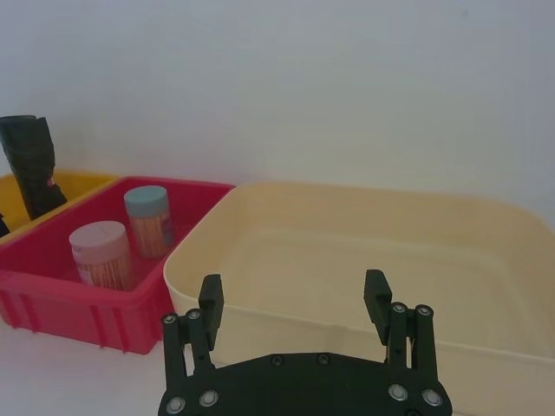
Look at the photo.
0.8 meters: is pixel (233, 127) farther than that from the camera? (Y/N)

N

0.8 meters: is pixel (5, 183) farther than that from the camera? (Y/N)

N

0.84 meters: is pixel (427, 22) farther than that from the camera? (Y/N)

N

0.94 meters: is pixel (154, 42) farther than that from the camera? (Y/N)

N

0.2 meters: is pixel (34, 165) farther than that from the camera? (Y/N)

Y

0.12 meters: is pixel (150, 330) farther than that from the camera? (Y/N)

Y

